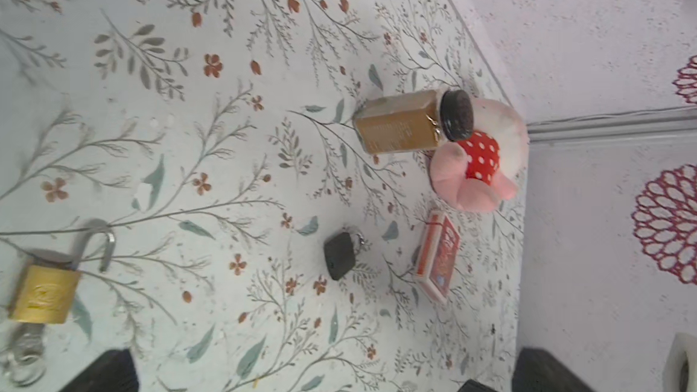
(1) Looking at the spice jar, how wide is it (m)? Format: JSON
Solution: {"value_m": 0.051}
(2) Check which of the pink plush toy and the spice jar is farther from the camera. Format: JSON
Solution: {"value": "pink plush toy"}
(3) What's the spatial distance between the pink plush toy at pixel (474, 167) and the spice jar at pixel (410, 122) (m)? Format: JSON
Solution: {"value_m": 0.169}
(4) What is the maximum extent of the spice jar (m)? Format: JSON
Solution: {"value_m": 0.110}
